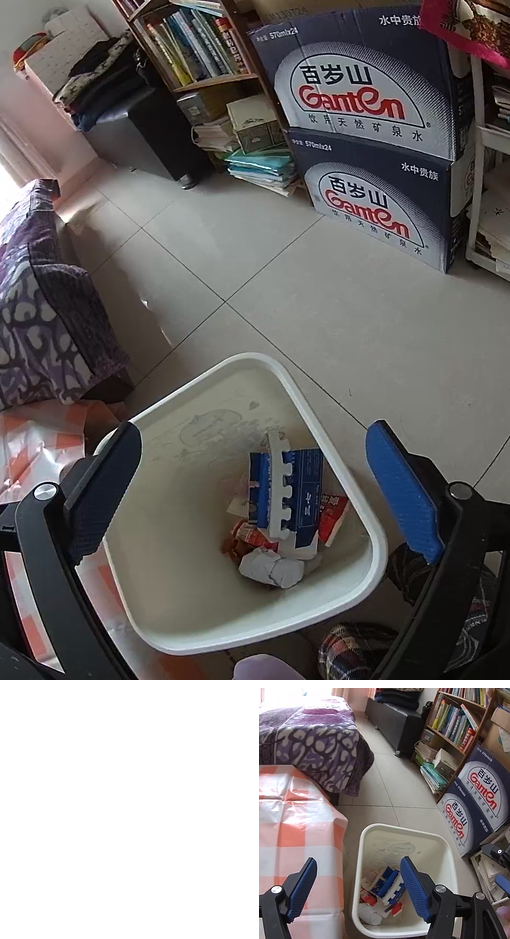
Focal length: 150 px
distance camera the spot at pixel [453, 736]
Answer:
~78.3 cm
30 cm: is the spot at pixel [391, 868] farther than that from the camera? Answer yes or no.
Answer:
yes
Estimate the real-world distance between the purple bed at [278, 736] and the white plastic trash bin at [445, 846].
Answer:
~58.4 cm
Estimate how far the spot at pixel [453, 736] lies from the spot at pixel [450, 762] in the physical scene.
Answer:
~18.5 cm
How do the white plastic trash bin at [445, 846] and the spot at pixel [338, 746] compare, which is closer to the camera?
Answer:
the white plastic trash bin at [445, 846]
